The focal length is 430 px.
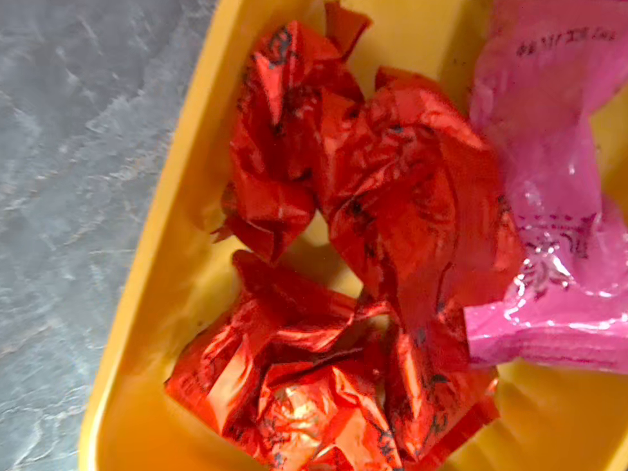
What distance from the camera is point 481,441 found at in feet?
0.624

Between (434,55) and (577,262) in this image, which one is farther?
(434,55)

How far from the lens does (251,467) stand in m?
0.197

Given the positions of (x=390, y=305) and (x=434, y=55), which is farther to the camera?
(x=434, y=55)

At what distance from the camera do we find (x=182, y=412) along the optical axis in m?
0.189

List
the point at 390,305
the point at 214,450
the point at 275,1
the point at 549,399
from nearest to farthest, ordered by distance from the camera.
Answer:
the point at 390,305
the point at 275,1
the point at 549,399
the point at 214,450

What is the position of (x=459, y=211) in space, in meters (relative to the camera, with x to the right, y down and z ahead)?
(0.041, -0.006, 0.129)

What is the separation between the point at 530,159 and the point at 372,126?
0.051 meters

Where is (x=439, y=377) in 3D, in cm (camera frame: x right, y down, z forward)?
(4.6, 4.9, 15.9)

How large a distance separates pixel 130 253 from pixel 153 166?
0.038 m

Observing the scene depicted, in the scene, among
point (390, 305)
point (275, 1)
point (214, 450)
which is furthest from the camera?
point (214, 450)

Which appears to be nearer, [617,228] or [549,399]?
[617,228]

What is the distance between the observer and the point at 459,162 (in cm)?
13.6

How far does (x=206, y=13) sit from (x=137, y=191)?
0.075 m

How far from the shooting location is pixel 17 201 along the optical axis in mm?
190

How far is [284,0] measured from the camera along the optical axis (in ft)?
0.516

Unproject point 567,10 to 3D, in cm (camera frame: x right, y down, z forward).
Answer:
(7.9, -6.5, 14.9)

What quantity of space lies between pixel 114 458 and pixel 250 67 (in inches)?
5.25

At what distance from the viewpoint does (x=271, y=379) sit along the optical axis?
0.151 m

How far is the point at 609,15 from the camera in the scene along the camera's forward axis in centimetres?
14.2

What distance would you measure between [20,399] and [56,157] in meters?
0.112

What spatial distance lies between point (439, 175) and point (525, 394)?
10.4 centimetres

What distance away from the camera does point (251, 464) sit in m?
0.198
